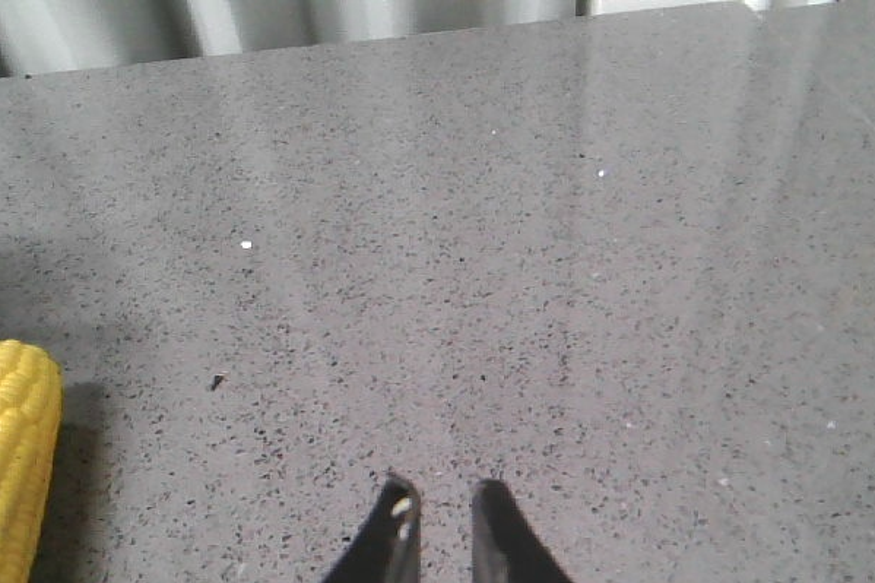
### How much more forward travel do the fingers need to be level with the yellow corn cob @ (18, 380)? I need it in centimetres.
It's 13.3 cm.

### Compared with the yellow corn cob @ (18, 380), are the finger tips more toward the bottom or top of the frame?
The finger tips are closer to the bottom edge than the yellow corn cob @ (18, 380).

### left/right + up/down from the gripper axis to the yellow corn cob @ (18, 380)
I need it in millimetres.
It's 148 mm left and 32 mm down.

